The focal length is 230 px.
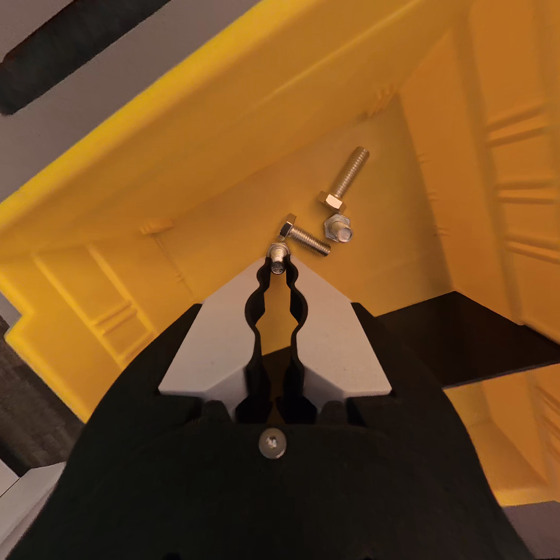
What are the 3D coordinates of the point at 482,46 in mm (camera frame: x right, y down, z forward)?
(69, -80, 80)

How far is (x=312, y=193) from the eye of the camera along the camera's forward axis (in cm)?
15.6

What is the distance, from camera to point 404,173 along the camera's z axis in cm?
14.6

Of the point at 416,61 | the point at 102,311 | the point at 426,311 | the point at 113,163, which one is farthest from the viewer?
the point at 426,311

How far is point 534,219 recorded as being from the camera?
9.0 cm

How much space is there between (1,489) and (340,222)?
2766 mm

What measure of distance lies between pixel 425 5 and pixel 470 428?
0.276 meters

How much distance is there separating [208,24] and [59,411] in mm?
2061

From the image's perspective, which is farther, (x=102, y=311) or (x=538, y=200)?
(x=102, y=311)

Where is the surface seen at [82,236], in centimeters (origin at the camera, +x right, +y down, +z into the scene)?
(-9.9, -2.2, 11.8)

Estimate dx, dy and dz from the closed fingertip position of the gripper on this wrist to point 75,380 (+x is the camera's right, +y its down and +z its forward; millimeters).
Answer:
(-92, 60, -46)

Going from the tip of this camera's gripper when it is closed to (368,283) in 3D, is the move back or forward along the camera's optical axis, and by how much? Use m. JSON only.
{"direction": "forward", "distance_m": 0.020}

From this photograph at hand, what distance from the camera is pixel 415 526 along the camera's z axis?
4.0 cm

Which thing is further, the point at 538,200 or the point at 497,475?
the point at 497,475

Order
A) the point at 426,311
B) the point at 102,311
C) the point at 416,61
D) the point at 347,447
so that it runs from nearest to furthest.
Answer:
1. the point at 347,447
2. the point at 416,61
3. the point at 102,311
4. the point at 426,311

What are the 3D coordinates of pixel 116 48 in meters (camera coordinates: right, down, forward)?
(-0.099, -0.140, 0.142)

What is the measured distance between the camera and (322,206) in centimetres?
15.8

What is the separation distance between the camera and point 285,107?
0.289 ft

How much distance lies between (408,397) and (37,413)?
2226 millimetres

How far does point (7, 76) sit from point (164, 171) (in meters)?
0.173

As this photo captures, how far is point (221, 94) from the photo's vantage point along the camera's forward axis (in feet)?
0.213

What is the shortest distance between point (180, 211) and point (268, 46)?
0.122 m

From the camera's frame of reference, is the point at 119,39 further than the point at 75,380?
Yes

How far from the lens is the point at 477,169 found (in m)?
0.104

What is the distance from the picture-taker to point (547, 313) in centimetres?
10.2

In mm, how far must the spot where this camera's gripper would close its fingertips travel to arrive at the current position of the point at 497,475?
226

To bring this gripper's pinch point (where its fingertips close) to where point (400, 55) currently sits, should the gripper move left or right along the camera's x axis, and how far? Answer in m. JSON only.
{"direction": "right", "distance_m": 0.047}
